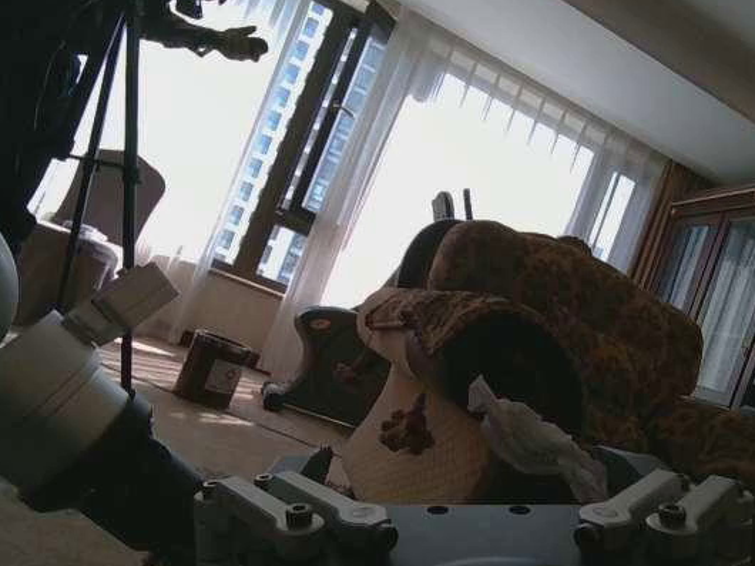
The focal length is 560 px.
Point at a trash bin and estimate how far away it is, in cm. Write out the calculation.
Location: (211, 368)
Edge pixels: (200, 402), (224, 338)
Size in pixels = sqrt((224 - 200)^2 + (402 - 338)^2) = 68 px
True size: about 25.8 cm
Depth = focal length * true size / size in pixels = 560 * 25.8 / 68 = 212.5 cm
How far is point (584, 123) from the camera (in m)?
3.683
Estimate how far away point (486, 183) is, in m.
3.532
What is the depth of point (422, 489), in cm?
114.8
